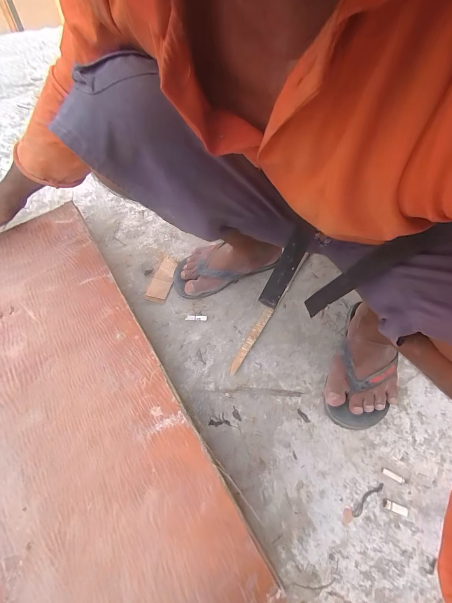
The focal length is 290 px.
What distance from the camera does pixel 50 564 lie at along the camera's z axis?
326 millimetres

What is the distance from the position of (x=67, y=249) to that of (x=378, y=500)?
0.642 m

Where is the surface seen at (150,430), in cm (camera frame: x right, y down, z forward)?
(-9.9, 17.0, 38.3)

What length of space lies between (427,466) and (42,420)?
0.555 metres

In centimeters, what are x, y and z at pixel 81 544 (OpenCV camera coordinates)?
(-16.5, 27.7, 33.3)

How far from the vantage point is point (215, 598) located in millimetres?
303

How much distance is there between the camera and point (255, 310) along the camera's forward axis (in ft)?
1.888

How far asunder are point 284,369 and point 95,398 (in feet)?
0.993

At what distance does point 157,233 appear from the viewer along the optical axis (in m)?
0.676

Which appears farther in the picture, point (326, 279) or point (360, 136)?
point (326, 279)

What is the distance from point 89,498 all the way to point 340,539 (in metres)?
0.331

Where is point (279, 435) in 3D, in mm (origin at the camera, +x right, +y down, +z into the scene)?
(84, 209, 456)

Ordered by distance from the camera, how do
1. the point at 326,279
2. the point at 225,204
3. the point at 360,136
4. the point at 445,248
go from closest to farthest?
1. the point at 360,136
2. the point at 445,248
3. the point at 225,204
4. the point at 326,279

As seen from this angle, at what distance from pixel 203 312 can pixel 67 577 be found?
39.7 centimetres

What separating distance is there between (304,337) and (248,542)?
0.324 metres

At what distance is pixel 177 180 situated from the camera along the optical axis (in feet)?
0.900

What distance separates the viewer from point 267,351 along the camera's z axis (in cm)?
52.7

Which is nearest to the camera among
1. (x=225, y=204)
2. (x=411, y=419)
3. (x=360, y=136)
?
(x=360, y=136)

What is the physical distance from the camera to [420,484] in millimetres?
420

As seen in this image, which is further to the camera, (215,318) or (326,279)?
(326,279)

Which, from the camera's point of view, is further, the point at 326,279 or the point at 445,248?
the point at 326,279

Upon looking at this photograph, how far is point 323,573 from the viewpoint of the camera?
373 mm

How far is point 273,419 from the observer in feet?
1.535
